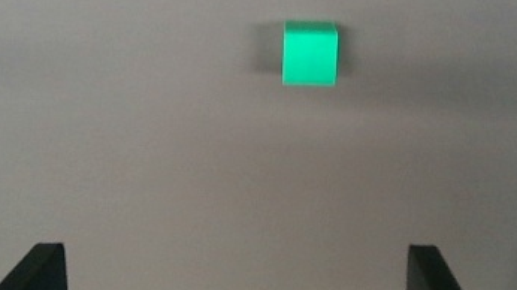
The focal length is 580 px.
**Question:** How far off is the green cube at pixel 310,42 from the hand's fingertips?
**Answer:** 223 millimetres

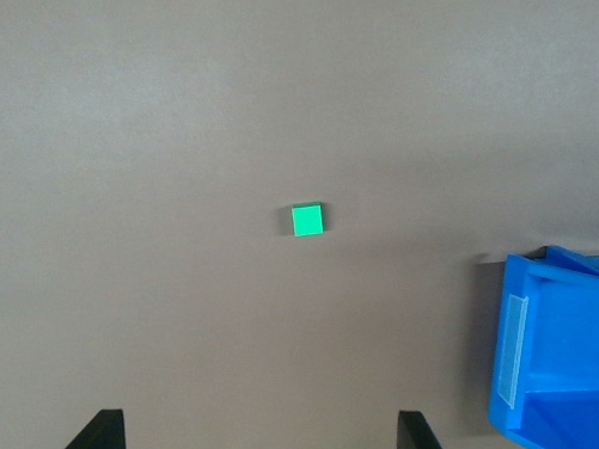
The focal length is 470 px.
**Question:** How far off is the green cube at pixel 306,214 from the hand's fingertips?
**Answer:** 434 millimetres

